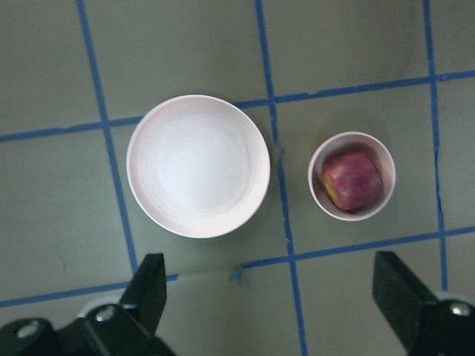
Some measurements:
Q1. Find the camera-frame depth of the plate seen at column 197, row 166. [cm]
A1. 49.9 cm

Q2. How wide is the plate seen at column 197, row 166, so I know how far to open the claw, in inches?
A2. 7.8 in

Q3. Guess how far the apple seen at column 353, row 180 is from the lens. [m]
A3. 0.451 m

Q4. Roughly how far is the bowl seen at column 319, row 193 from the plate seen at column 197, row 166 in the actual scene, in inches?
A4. 7.0 in

